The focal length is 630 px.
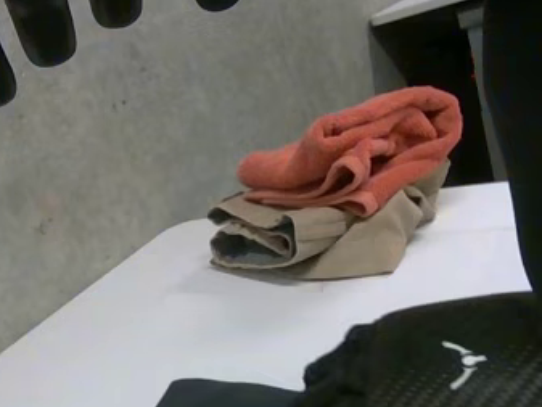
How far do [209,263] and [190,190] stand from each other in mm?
301

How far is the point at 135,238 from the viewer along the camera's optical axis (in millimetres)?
957

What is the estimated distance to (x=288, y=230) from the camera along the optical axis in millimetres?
660

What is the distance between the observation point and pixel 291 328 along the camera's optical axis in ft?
1.872

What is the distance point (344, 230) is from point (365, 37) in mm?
1197

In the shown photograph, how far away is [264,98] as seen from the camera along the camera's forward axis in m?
1.290

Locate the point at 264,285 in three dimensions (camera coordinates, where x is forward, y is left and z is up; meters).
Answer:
(0.681, 0.008, -0.089)

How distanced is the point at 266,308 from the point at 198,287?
0.133 meters

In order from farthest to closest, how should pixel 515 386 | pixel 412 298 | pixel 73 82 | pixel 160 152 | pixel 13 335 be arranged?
pixel 160 152, pixel 73 82, pixel 13 335, pixel 412 298, pixel 515 386

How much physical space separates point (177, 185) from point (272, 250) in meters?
0.417

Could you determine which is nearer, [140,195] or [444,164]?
[444,164]

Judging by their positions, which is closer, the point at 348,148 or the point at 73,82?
the point at 348,148

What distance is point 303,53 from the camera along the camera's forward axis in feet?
4.709

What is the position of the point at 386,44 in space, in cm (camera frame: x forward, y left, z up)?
(184.1, -32.4, 44.8)

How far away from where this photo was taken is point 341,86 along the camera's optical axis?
1.585 metres

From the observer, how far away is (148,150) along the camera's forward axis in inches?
39.40

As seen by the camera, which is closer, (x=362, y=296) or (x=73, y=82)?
(x=362, y=296)

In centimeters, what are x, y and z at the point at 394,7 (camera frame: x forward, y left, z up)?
(180.2, -33.9, 53.9)

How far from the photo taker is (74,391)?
0.586 meters

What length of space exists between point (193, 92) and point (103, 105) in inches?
8.40

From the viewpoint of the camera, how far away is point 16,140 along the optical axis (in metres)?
0.801

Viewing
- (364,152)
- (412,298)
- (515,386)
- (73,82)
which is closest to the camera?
(515,386)

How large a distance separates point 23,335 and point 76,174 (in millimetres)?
234
